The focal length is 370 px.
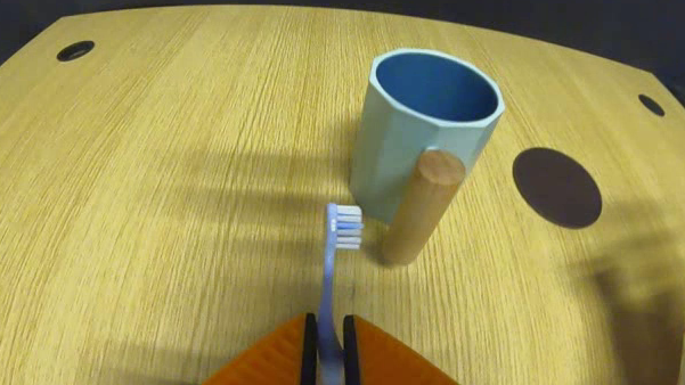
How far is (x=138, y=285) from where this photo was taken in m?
0.19

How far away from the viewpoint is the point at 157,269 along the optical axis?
199mm

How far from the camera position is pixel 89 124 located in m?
0.26

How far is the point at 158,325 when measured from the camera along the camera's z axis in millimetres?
178

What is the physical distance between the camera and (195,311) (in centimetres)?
18.7

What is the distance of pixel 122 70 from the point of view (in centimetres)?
31.7

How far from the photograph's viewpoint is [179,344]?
0.17m
